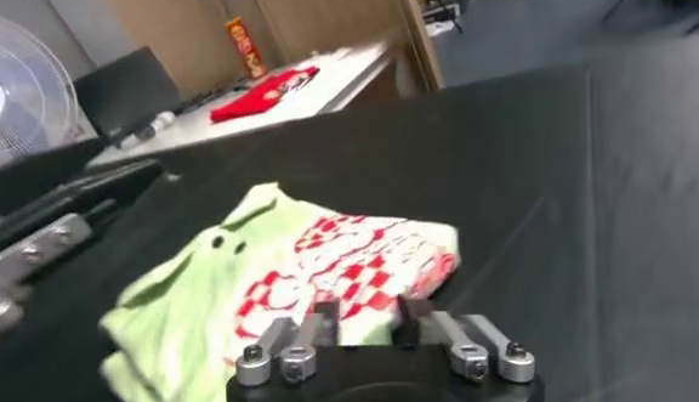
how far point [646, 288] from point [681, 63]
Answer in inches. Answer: 11.0
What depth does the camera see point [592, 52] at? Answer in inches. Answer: 94.4
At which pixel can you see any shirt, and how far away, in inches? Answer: [290, 287], 10.6 inches
